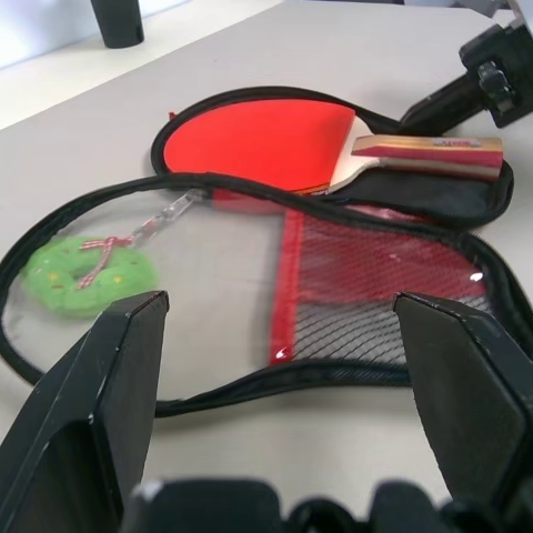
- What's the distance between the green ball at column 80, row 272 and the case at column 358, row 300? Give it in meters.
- Approximately 0.155 m
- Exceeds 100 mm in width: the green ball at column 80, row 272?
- No
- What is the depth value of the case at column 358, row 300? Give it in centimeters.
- Approximately 22.6 cm
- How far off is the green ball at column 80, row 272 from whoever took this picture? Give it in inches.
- Approximately 9.9 in
